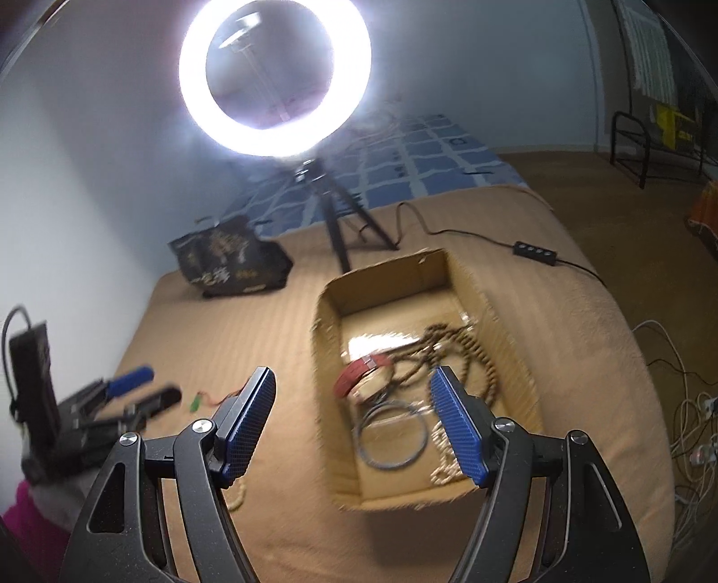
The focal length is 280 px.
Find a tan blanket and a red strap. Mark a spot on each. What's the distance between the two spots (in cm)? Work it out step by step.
Tan blanket: pixel (574, 339), depth ≈ 24.1 cm
Red strap: pixel (357, 369), depth ≈ 24.5 cm
Difference in the image plane ≈ 25.1 cm
Depth difference = 24.5 − 24.1 = 0.4 cm
Distance = √(difference in the image plane² + depth difference²) = √(25.1² + 0.4²) = 25.1 cm
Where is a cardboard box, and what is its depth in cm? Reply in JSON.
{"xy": [382, 306], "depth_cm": 36.3}
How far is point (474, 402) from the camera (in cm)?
8.8
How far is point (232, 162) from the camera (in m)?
1.015
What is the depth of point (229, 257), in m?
0.457
